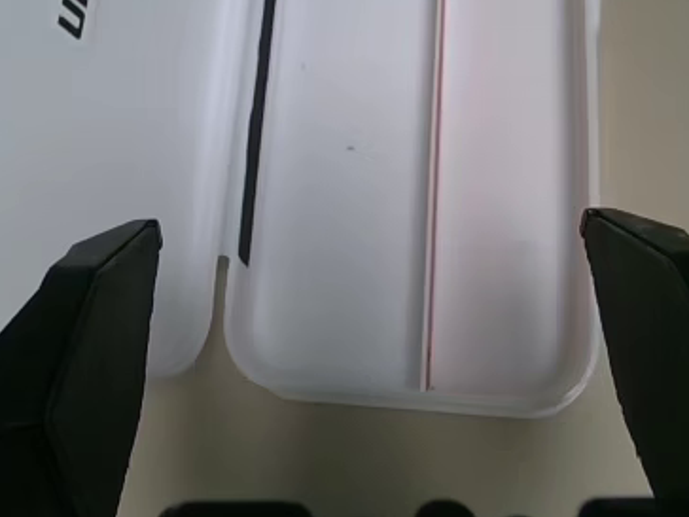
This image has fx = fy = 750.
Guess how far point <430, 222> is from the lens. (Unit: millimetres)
180mm.
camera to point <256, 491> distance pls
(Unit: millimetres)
174mm.
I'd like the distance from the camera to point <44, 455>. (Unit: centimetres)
7.9cm.
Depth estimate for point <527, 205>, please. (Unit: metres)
0.179m.
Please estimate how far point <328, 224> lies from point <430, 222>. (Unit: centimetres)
2.5cm.
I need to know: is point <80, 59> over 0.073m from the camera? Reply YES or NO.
YES.
